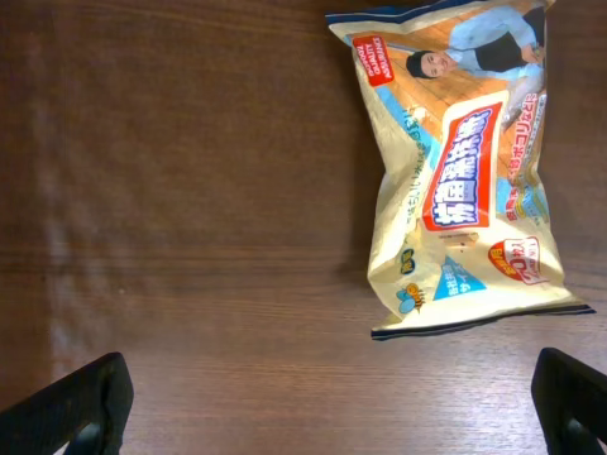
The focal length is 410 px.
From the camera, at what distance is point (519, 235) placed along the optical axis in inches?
9.86

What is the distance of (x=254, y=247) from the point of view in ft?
0.937

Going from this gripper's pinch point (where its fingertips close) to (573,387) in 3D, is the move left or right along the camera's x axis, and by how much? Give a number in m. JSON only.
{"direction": "right", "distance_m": 0.046}

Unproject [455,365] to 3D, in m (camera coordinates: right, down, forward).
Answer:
(0.116, 0.106, 0.303)

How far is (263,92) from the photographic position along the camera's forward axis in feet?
0.866

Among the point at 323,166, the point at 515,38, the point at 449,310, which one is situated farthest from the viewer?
the point at 323,166

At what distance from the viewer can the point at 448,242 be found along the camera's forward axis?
258 millimetres

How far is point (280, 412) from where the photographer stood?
31.3cm

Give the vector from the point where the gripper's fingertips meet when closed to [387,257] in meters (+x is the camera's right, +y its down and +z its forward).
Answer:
(0.047, -0.015, 0.164)

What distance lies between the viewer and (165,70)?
262mm

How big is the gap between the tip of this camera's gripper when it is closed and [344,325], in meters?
0.207

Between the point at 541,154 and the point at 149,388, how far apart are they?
12.83 inches

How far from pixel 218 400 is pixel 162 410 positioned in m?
0.042

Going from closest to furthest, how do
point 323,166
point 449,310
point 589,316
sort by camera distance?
point 449,310, point 323,166, point 589,316

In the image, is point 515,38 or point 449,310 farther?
point 449,310

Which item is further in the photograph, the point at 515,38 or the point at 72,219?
the point at 72,219

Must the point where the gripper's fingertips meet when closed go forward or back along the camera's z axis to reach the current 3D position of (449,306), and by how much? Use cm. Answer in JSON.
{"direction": "forward", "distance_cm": 15.1}

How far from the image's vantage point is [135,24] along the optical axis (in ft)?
0.842

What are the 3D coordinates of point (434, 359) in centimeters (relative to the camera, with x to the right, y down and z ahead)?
(9.9, 10.0, 30.3)

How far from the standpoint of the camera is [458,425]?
31.5cm

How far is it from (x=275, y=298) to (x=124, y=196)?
12.1 cm

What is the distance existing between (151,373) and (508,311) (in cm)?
25.2

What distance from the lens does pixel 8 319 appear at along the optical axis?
299mm

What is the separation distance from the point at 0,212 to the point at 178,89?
14.4 centimetres

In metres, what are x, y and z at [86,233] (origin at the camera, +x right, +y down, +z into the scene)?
(-0.144, 0.004, 0.285)

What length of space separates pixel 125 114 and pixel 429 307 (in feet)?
0.739

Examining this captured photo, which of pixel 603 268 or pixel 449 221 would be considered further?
pixel 603 268
